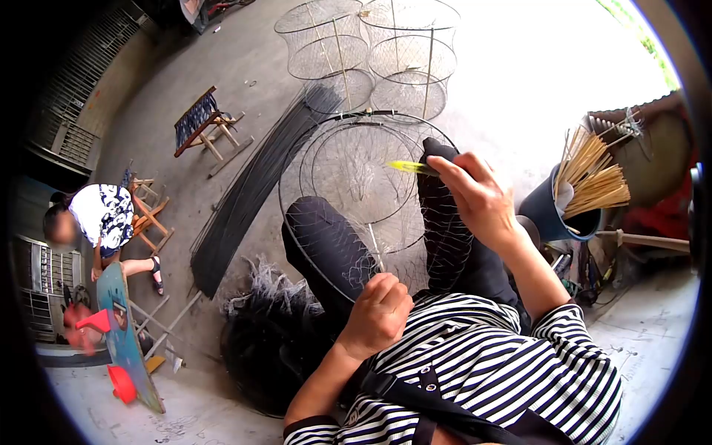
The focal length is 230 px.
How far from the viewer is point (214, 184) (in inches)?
38.92

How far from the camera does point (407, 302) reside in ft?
0.975

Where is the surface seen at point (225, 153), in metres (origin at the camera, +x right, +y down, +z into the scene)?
(-0.670, -0.343, 0.978)

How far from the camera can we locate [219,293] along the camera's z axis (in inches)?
33.70

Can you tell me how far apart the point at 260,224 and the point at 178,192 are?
70.0 cm

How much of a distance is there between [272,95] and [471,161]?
3.847 ft

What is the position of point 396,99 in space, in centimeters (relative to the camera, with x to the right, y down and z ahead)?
(16.7, -53.1, 87.8)

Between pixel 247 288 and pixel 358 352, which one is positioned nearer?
pixel 358 352

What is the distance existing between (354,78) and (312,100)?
0.234 metres

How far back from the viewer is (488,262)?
14.27 inches

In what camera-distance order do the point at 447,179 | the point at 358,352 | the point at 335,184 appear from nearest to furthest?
the point at 447,179 < the point at 358,352 < the point at 335,184

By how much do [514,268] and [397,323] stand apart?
176 mm

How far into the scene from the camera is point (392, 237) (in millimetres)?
742

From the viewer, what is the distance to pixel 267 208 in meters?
0.910

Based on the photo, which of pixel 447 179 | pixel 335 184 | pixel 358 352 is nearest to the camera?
pixel 447 179

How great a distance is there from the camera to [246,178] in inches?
36.56

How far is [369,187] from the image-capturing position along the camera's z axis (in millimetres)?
816

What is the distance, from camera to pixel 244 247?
87.9cm

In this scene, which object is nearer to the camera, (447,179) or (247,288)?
(447,179)

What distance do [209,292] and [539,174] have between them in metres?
1.572

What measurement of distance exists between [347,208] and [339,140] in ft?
1.051

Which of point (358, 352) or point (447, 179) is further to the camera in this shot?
point (358, 352)

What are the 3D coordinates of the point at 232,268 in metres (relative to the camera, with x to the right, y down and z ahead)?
(-0.543, 0.200, 0.868)
